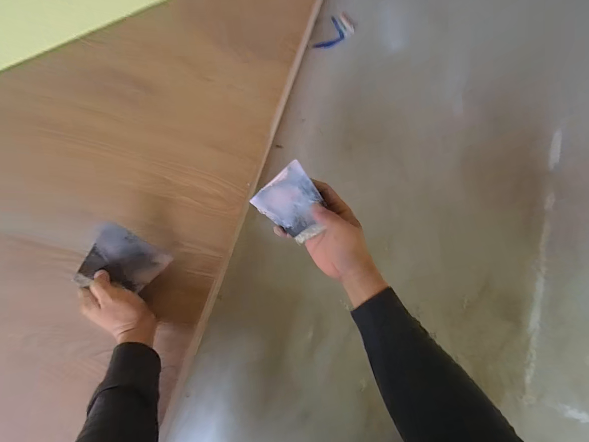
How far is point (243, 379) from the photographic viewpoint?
549 millimetres

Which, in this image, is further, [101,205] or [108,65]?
[108,65]

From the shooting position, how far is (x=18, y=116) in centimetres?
50.8

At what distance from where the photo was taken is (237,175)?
53.0cm

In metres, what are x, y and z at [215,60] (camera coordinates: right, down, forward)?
(-0.156, -0.319, 0.569)

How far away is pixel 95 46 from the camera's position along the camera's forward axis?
0.556 metres

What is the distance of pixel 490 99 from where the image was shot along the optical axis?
2.156 ft

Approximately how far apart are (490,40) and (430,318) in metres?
0.629

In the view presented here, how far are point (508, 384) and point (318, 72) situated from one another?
0.753 metres

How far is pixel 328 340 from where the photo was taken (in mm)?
565

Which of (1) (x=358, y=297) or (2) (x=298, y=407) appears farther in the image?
(2) (x=298, y=407)

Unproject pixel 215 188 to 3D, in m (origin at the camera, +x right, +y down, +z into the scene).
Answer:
(-0.143, -0.059, 0.521)

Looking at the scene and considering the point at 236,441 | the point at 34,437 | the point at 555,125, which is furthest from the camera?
the point at 555,125

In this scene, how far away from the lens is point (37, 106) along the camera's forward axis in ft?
1.682

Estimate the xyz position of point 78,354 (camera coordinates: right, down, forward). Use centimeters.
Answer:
(-38.1, 23.6, 50.7)

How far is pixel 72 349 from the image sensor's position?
50.2 cm

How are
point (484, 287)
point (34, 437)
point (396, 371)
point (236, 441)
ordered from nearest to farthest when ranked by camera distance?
1. point (396, 371)
2. point (34, 437)
3. point (236, 441)
4. point (484, 287)

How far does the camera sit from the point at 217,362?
54.8 centimetres

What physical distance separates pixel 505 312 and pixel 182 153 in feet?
2.319

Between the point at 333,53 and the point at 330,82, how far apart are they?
0.218 ft

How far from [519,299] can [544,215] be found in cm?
18.7

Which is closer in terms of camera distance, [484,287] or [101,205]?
[101,205]

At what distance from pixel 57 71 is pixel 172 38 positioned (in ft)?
0.719
